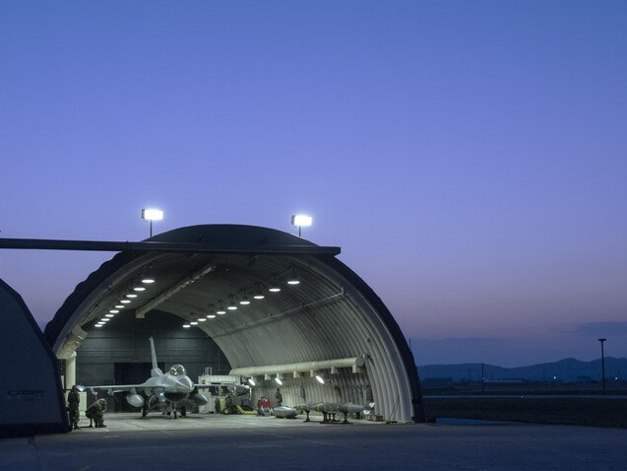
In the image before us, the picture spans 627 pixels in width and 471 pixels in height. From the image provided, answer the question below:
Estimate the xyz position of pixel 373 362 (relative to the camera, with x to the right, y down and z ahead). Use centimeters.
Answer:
(208, 439, 3340)

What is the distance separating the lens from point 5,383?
2716 cm

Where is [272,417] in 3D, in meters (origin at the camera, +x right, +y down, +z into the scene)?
(-1.79, 7.86, 41.37)

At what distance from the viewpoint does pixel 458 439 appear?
23632mm

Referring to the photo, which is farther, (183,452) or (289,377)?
(289,377)

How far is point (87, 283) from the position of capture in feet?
95.3

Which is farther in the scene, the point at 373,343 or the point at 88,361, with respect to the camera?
the point at 88,361

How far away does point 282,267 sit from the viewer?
33.5m

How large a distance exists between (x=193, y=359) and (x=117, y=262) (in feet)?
76.2

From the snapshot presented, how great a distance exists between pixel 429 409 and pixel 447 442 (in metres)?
23.4

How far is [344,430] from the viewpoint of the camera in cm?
2872

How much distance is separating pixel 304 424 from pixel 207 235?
7907mm

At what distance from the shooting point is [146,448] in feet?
72.4

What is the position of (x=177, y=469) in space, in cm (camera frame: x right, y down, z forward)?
(-242, 417, 1696)

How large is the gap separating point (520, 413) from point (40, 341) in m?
23.5

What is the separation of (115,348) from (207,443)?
1089 inches

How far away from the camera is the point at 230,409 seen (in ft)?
153

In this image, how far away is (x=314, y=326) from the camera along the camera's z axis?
37.3 m

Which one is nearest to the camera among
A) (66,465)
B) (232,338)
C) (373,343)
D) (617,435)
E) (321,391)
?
(66,465)

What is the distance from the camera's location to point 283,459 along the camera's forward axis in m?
18.9

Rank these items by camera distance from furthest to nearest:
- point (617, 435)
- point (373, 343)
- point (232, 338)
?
point (232, 338)
point (373, 343)
point (617, 435)

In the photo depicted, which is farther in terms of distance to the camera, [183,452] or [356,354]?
[356,354]

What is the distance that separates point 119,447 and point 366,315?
38.3 feet
